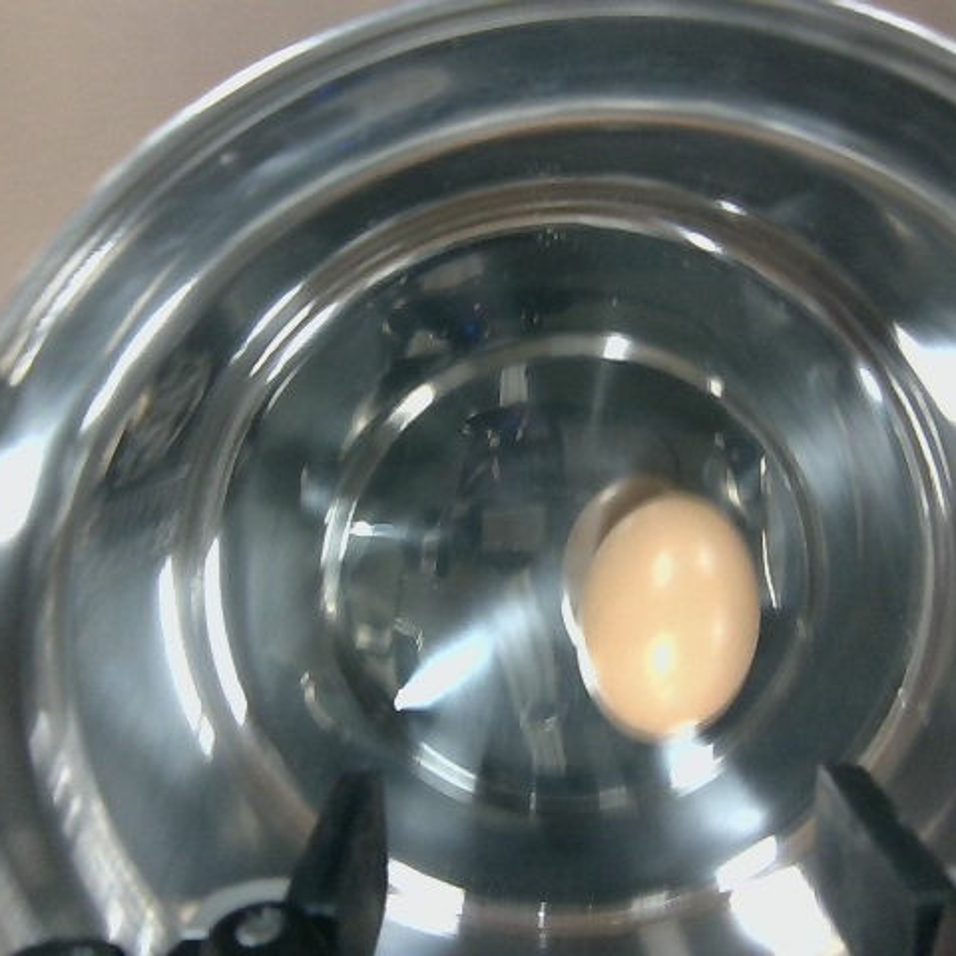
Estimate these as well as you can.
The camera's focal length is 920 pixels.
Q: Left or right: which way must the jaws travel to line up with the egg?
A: right
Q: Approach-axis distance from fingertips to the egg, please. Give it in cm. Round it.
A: Approximately 10 cm.
